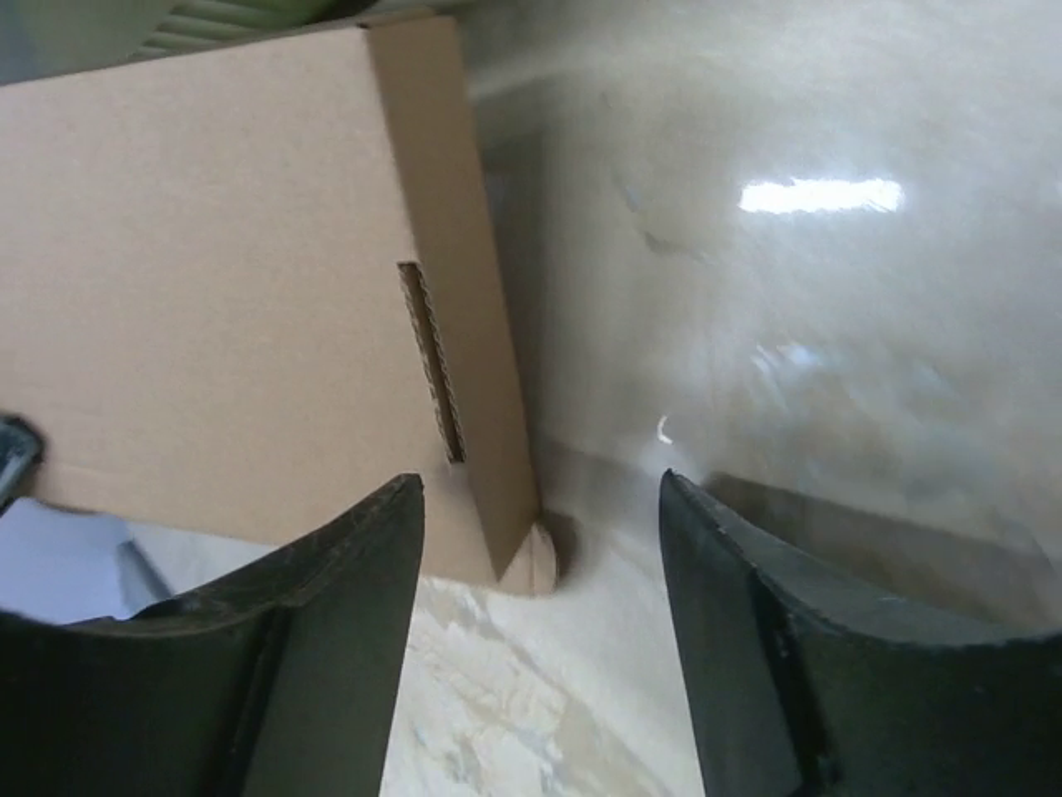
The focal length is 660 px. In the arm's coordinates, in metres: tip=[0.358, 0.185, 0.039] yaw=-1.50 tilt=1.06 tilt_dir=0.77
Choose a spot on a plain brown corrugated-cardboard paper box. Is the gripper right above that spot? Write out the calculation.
Plain brown corrugated-cardboard paper box: pixel (256, 324)
Spot straight below the gripper: (624, 467)
Error right in the picture ≈ -0.059 m
Error up in the picture ≈ 0.036 m
Picture right, in the arm's axes = (cos(yaw), sin(yaw)) = (cos(-1.50), sin(-1.50)) = (0.071, -0.997)
Picture up, in the arm's axes = (-sin(yaw), cos(yaw)) = (0.997, 0.071)
Move = error right * picture right + error up * picture up = -0.059 * (0.071, -0.997) + 0.036 * (0.997, 0.071) = (0.032, 0.061) m
Target = tip + move = (0.358, 0.185) + (0.032, 0.061) = (0.390, 0.246) m
Distance to move = sqrt(0.032^2 + 0.061^2) = 0.069 m
Lined up (within 0.02 m)? 0.069 >= 0.02, so no
